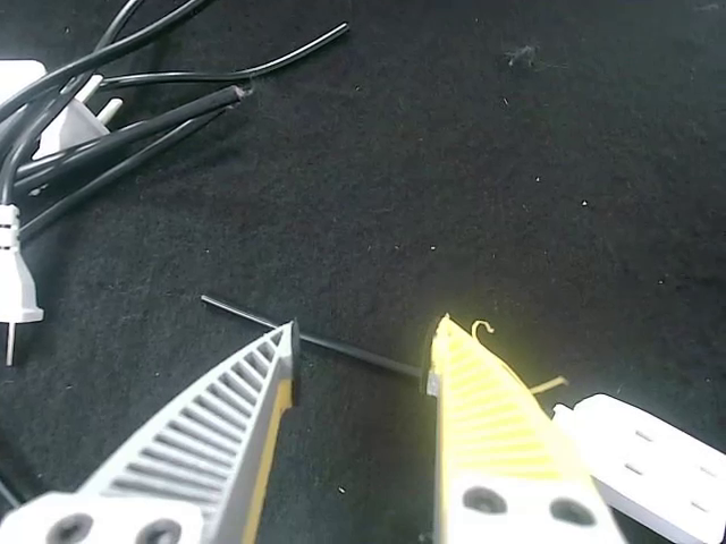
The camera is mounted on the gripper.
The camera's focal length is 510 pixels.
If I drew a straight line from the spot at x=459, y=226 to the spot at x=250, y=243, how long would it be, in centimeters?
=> 8.9 cm.
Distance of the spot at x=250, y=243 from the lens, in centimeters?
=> 20.8 cm.
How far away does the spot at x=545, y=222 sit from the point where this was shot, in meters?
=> 0.227 m.
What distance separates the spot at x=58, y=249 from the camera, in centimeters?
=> 19.7 cm.
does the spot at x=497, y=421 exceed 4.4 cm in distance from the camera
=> Yes.
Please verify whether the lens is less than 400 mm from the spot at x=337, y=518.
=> Yes.
